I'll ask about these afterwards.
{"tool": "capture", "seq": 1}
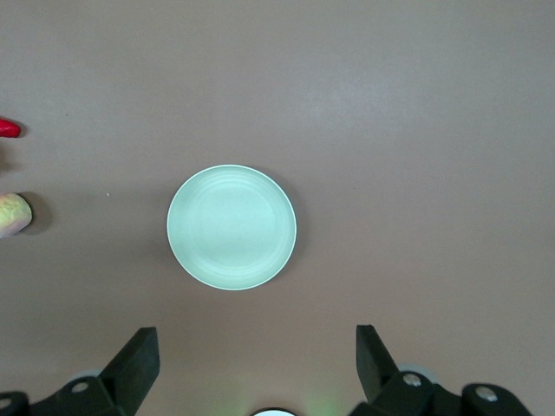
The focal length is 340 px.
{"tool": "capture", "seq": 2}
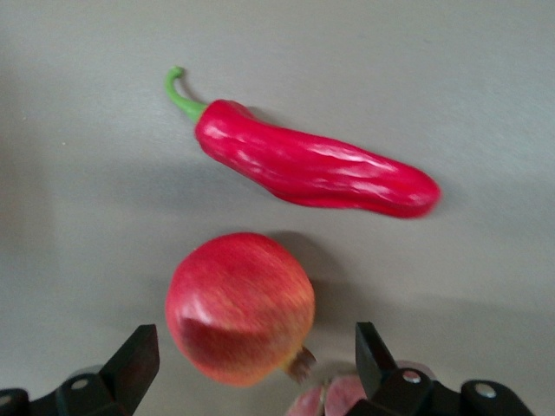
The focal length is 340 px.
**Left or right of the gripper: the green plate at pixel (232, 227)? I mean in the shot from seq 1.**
left

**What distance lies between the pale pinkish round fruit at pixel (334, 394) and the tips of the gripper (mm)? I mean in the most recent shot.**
65 mm

